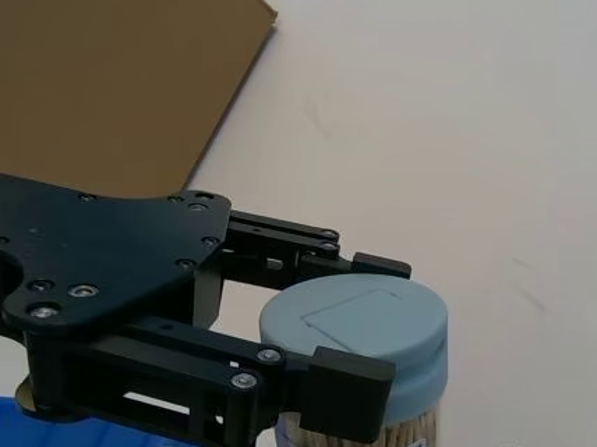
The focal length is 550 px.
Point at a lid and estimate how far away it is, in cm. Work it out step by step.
Position in the image: (387, 318)
Opposite edges: (300, 284), (446, 381)
Size in pixels = √((446 − 300)² + (381 − 284)²) = 175 px
Actual size ≈ 4.9 cm
Distance from the camera = focal length × actual size / size in pixels = 550 × 4.9 / 175 = 15.4 cm
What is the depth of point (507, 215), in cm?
51.5
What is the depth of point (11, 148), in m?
0.656
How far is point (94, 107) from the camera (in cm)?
69.3
